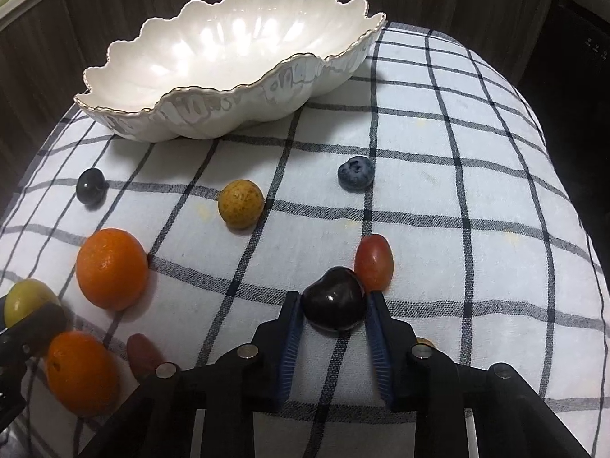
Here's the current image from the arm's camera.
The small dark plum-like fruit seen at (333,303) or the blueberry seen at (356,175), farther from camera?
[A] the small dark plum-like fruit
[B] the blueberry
[B] the blueberry
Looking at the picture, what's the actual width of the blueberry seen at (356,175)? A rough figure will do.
2 cm.
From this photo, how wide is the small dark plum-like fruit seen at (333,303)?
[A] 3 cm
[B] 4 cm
[A] 3 cm
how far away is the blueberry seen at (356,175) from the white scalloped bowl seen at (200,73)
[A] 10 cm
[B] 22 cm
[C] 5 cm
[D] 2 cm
[B] 22 cm
